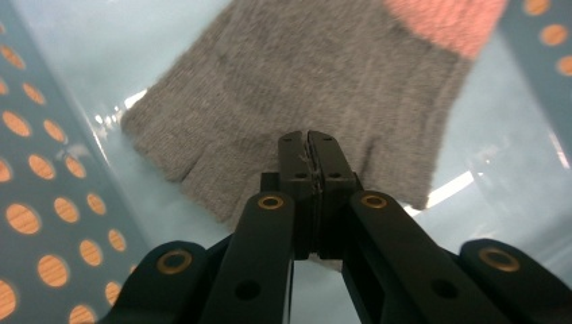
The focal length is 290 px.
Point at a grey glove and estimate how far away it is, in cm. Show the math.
Pixel: (302, 81)
Opposite edges: (126, 113), (447, 113)
Apparent size = 447 - 126 = 321 px
Actual size ≈ 14.6 cm
Distance = focal length * actual size / apparent size = 290 * 14.6 / 321 = 13.2 cm
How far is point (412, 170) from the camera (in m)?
0.13
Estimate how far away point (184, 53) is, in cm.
13.0
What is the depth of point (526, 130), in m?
0.14
